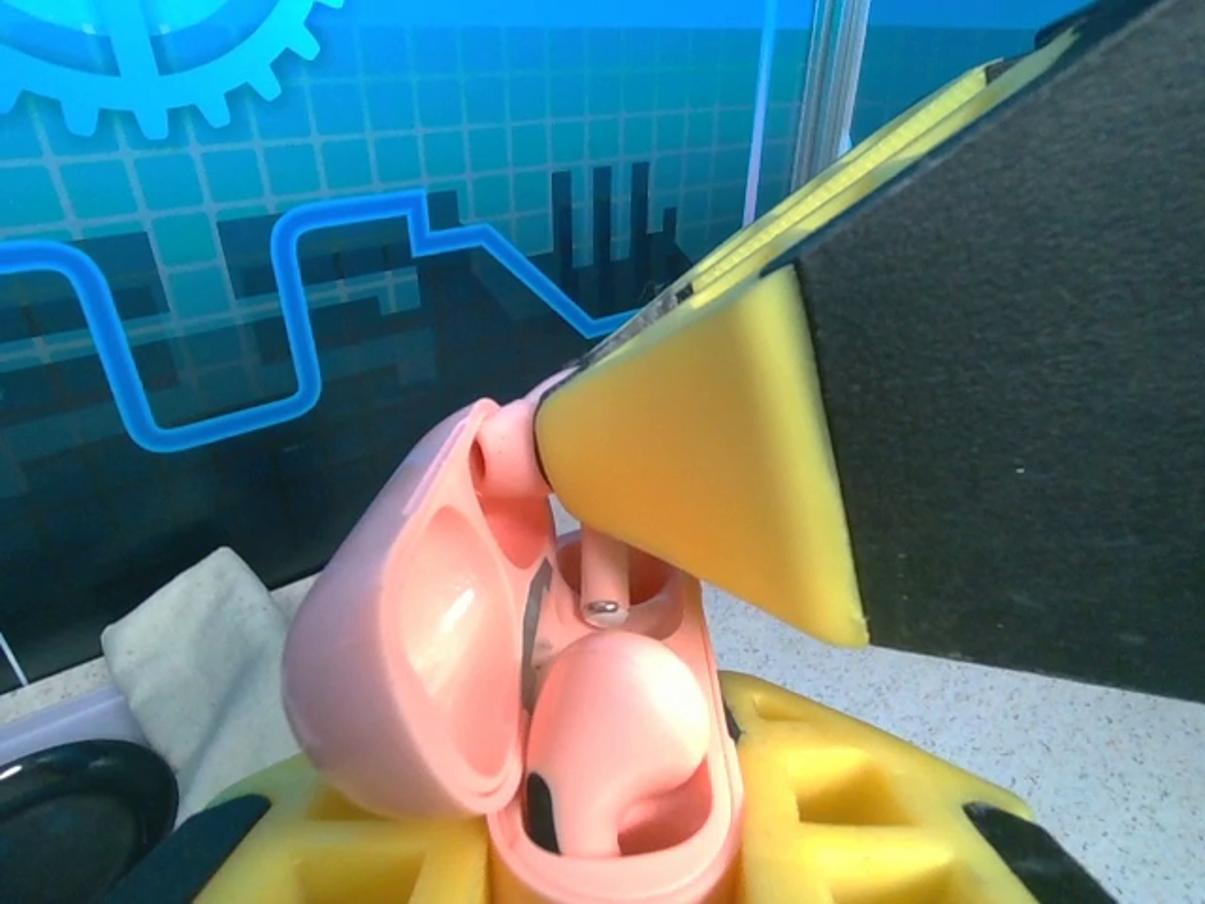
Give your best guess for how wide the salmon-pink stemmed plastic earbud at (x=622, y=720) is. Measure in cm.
Approximately 1.6 cm.
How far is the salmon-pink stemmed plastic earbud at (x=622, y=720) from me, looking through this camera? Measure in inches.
Approximately 2.6 in.
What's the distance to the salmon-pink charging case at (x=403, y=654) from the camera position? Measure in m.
Approximately 0.061 m.
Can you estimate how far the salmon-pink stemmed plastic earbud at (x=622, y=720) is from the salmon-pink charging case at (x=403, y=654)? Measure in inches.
Approximately 0.8 in.
